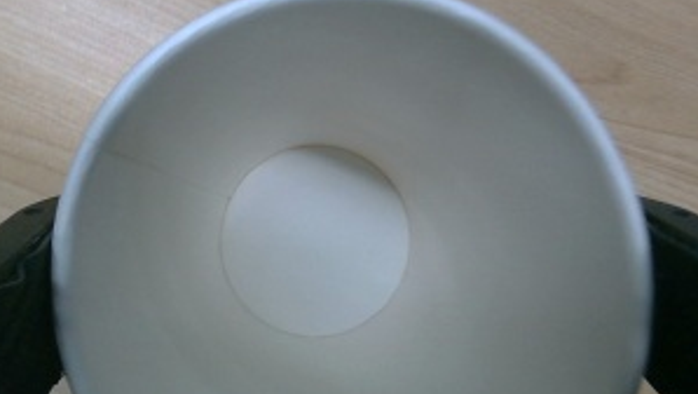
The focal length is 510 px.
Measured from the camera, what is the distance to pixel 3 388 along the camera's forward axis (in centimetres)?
5.9

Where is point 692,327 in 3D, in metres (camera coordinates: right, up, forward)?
(0.045, -0.017, 0.073)

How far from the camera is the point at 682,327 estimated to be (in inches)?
2.93

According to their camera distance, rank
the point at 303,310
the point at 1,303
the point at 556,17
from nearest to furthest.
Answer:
the point at 1,303
the point at 303,310
the point at 556,17

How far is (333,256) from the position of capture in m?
0.14

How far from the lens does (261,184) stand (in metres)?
0.14

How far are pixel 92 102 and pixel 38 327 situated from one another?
0.11 m

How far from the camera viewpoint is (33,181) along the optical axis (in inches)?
6.05

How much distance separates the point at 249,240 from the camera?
5.59 inches

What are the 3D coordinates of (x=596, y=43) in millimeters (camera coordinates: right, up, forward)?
(82, 51, 176)

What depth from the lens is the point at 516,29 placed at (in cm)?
17.3

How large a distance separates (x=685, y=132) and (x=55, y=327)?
19.2cm

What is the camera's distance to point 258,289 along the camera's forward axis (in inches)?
5.55

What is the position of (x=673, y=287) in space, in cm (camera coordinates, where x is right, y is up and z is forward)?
(4.4, -1.2, 7.5)

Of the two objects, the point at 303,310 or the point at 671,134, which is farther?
the point at 671,134

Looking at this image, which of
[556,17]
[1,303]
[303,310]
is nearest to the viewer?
[1,303]

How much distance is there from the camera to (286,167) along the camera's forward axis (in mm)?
143

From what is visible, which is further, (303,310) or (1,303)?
(303,310)

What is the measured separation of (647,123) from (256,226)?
133mm

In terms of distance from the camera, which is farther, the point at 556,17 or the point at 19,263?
the point at 556,17

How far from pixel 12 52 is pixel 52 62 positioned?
0.01 metres

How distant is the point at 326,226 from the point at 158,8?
9.1 cm
